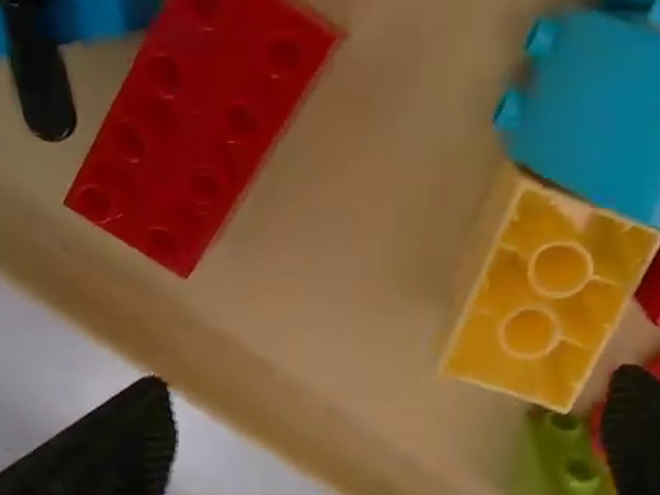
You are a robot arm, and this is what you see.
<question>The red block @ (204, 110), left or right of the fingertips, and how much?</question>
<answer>3.8 centimetres to the left</answer>
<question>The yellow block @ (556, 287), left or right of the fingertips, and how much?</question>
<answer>3.7 centimetres to the right</answer>
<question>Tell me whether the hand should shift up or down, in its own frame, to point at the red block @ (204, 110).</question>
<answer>up</answer>
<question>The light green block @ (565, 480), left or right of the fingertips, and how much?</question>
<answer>4.4 centimetres to the right</answer>
